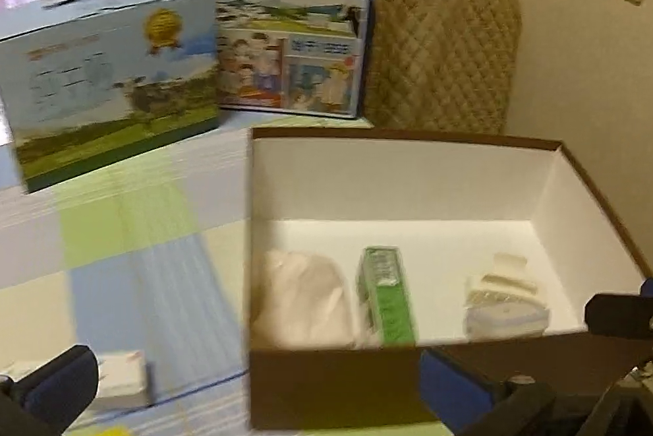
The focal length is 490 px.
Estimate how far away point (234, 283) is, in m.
0.471
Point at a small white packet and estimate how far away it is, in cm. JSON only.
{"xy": [122, 380], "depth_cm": 36.1}
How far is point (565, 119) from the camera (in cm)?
84.6
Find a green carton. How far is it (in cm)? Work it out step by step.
Location: (388, 297)
Opposite edges: (360, 302), (407, 292)
Span in pixels = sqrt((407 - 360)**2 + (302 - 292)**2) = 48 px
Real span ~ 4.0 cm
Distance = focal length * real span / span in pixels = 490 * 4.0 / 48 = 40.8 cm
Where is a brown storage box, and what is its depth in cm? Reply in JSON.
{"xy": [339, 392], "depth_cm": 31.3}
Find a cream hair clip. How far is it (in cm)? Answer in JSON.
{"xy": [507, 283], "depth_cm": 43.4}
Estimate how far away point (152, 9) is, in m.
0.506
